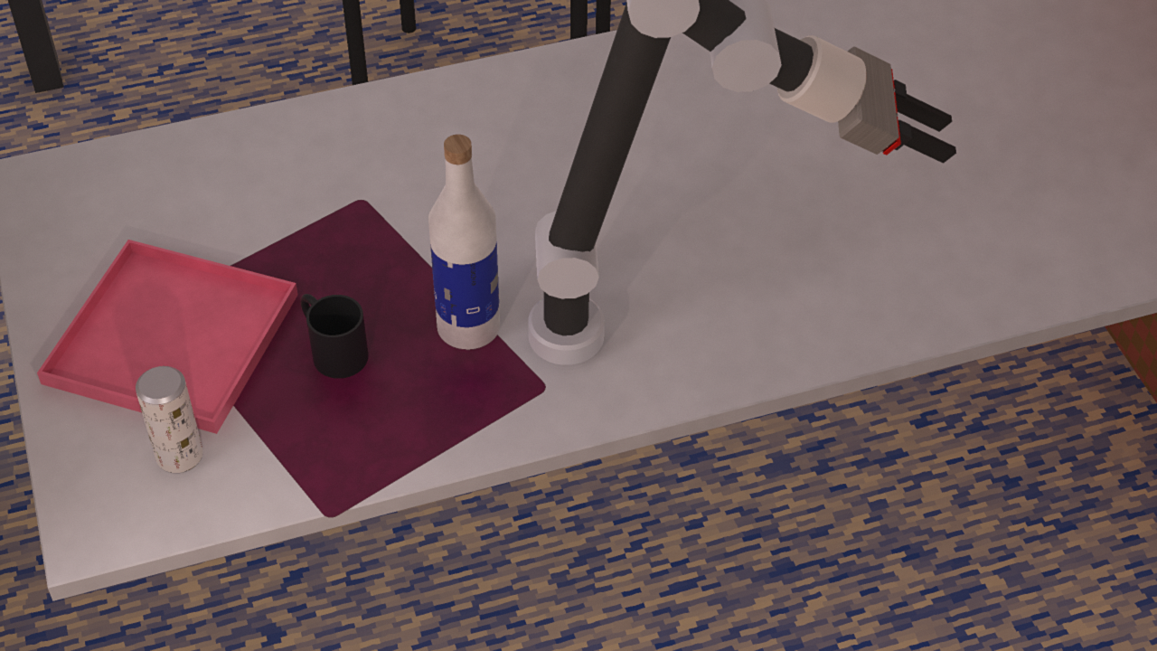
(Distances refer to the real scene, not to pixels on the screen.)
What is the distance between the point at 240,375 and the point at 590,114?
21.02 inches

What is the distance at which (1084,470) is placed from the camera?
2802 millimetres

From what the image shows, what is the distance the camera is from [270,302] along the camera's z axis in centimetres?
217.4

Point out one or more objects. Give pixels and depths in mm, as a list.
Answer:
- tray (170, 328): 2145 mm
- can (169, 419): 1932 mm

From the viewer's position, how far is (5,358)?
2.934 metres

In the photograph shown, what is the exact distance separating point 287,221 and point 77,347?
0.312m

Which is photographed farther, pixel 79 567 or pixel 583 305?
pixel 583 305

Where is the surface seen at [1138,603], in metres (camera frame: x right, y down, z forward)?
(0.830, 0.412, 2.645)

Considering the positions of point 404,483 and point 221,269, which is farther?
point 221,269

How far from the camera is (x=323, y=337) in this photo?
80.61 inches

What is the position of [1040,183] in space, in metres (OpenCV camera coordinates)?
(0.601, -0.184, 2.321)

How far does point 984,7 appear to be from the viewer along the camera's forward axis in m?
2.552

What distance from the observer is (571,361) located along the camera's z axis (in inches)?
82.98

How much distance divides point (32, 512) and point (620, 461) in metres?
0.909

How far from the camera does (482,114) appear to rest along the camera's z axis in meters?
2.399

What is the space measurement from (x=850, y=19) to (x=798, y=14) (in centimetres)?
7.3

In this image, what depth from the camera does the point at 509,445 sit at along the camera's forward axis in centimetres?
204.0

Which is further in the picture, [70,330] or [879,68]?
[70,330]
